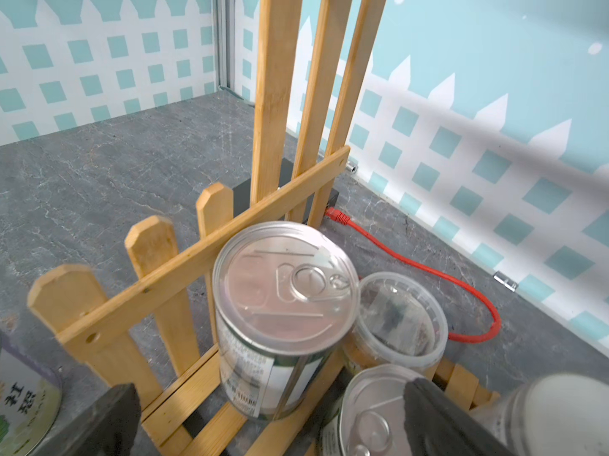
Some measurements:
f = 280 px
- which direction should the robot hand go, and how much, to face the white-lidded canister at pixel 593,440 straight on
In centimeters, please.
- Right 14.8 centimeters; down 4.6 centimeters.
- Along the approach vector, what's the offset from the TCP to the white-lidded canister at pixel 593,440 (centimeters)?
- 1.8 centimeters.
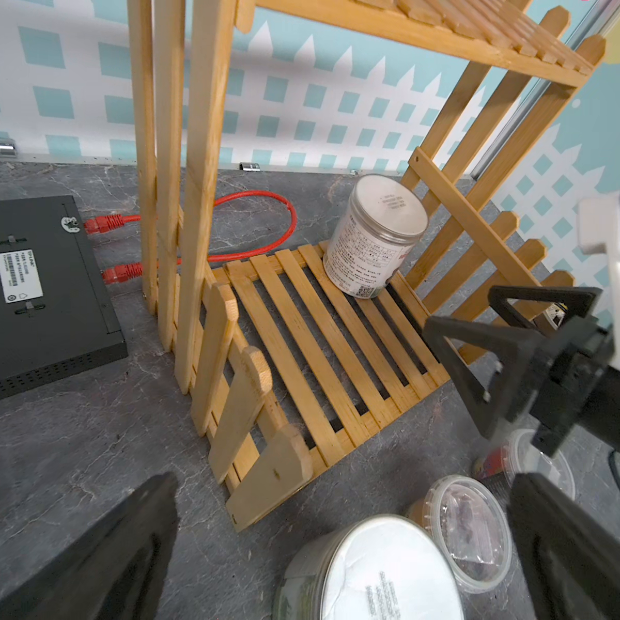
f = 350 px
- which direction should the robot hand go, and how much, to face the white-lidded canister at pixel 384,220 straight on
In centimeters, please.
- Right 4.4 centimeters; up 0.1 centimeters.
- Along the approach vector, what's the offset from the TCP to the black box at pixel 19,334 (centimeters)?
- 14.6 centimeters.
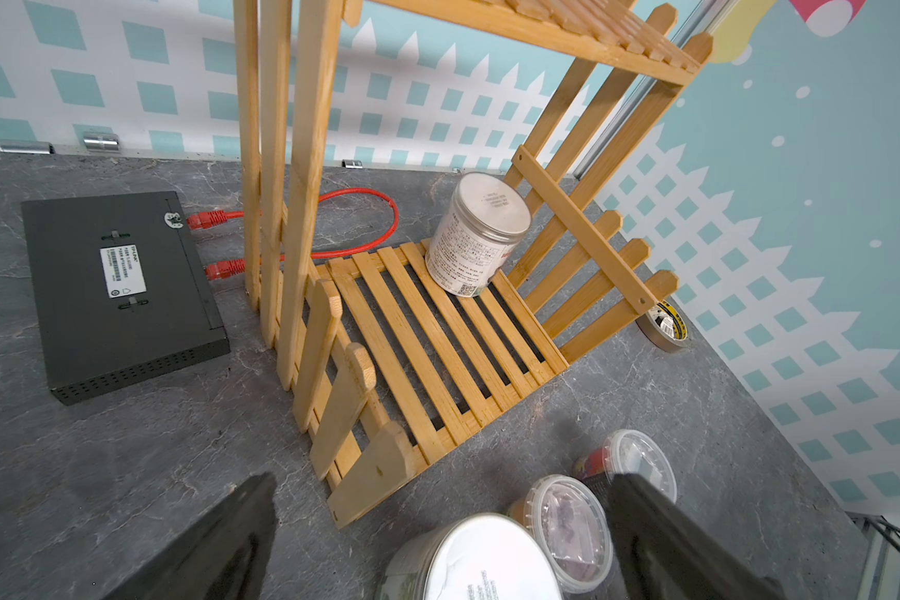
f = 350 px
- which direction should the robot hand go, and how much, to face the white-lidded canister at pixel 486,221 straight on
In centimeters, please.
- Right 4.7 centimeters; up 0.2 centimeters.
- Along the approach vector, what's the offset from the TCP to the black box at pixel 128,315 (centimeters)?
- 15.7 centimeters.
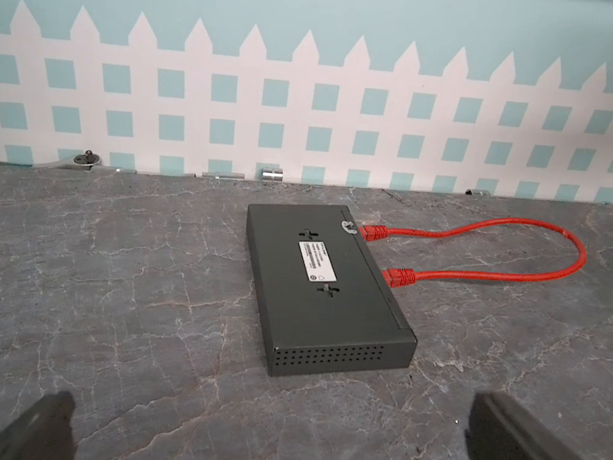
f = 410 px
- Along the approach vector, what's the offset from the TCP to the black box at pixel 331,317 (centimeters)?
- 15.1 centimeters.
